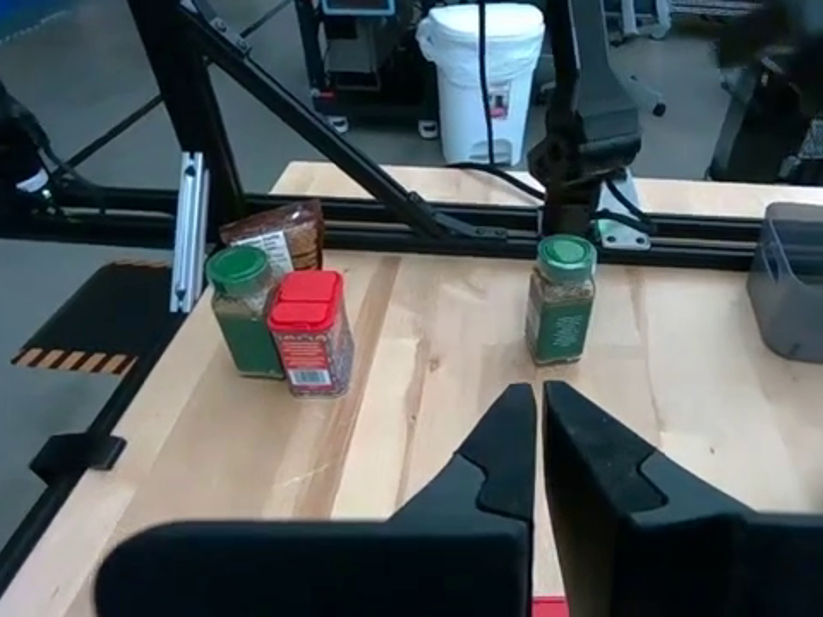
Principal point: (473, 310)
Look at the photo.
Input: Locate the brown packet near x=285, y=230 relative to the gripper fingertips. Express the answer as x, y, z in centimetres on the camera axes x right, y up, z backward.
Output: [-16.1, 8.2, -32.8]
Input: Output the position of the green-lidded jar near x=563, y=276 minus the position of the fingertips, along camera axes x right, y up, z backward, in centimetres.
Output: [5.4, 4.4, -30.5]
